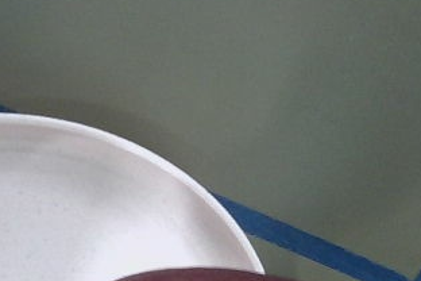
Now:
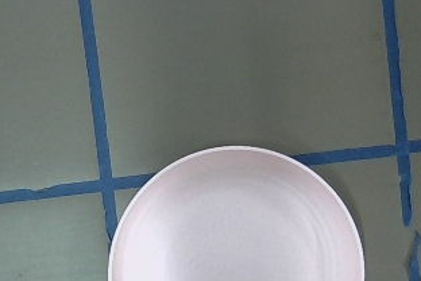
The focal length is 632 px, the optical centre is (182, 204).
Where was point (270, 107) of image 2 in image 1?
[207, 106]
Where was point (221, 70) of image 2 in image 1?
[138, 15]
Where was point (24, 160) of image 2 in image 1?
out of view
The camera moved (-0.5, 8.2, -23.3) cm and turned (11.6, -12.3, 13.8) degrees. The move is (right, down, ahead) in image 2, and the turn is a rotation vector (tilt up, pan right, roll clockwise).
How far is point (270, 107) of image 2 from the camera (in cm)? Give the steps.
Same point in image 1: (207, 106)
Lens distortion: small
Corrected for the turn = (207, 106) rotated by (-11.6, 12.3, -13.8) degrees = (335, 213)
Parallax in y = 213 - 107 = 106 px
Pixels from centre = 213 - 204 = 9 px
Depth = (focal length * move down - pixels from centre * move ahead) / parallax = (632 * 8.2 - 9 * (-23.3)) / 106 = (5182.4 - (-209.7)) / 106 = 5392.1 / 106 = 50.9 cm
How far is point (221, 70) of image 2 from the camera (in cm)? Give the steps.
Same point in image 1: (138, 15)
Lens distortion: small
Corrected for the turn = (138, 15) rotated by (-11.6, 12.3, -13.8) degrees = (245, 146)
Parallax in y = 146 - 70 = 76 px
Pixels from centre = 146 - 204 = -58 px
Depth = (focal length * move down - pixels from centre * move ahead) / parallax = (632 * 8.2 - (-58) * (-23.3)) / 76 = (5182.4 - 1351.4) / 76 = 3831 / 76 = 50.4 cm
